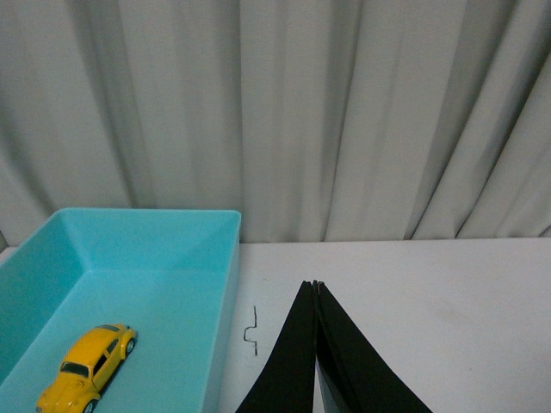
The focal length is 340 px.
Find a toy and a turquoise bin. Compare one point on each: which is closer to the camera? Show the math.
Toy: at (95, 357), depth ≈ 32.6 cm
Turquoise bin: at (156, 271), depth ≈ 48.6 cm
Comparison: 32.6 < 48.6
Answer: toy
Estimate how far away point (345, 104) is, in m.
0.413
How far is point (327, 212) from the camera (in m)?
0.519
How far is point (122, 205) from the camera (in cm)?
48.5
